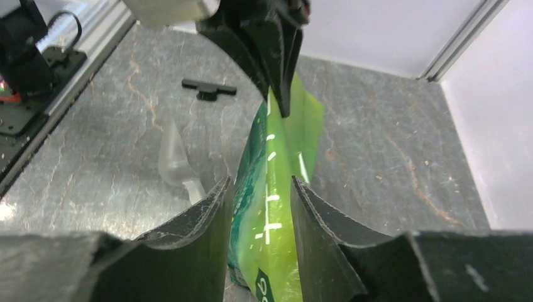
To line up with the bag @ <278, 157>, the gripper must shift right.
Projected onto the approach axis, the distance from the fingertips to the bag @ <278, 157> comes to 1.8 inches.
